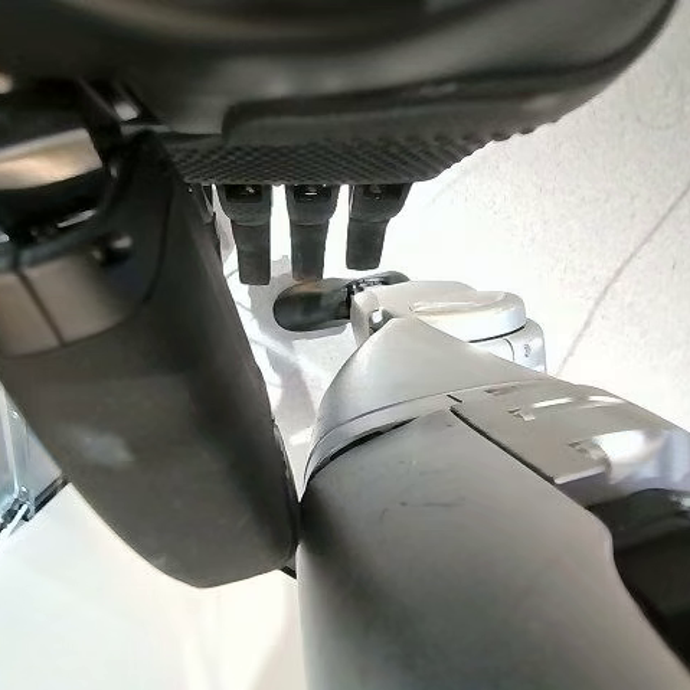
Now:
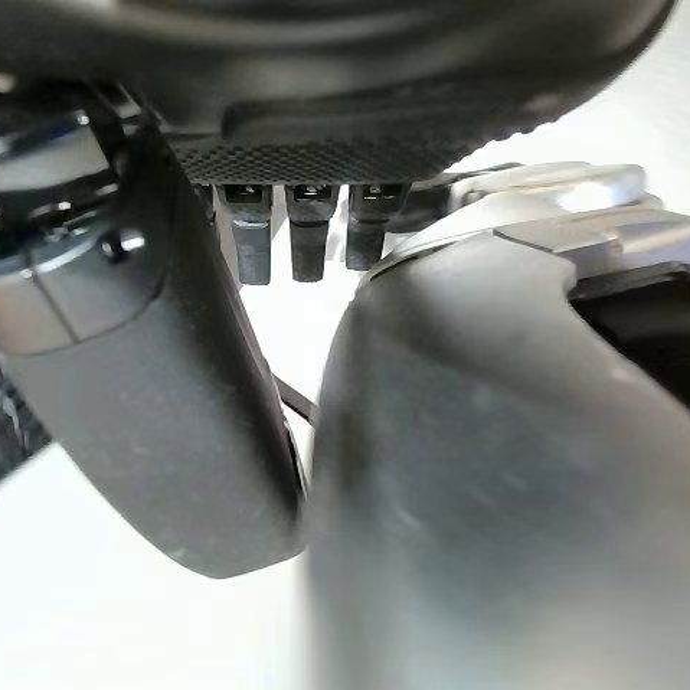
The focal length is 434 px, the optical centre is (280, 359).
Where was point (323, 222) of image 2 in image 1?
on the gripper
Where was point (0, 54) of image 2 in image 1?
on the gripper
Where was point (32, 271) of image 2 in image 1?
moved
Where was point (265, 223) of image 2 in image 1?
on the gripper
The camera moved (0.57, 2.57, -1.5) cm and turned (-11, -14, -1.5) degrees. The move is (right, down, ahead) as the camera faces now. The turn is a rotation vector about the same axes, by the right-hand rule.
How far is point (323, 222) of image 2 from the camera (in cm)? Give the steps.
Same point in image 1: it moves with the camera, so can't triangulate
Estimated depth: about 15.4 cm
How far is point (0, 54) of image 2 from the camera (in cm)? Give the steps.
Same point in image 1: it moves with the camera, so can't triangulate
Estimated depth: about 4.0 cm
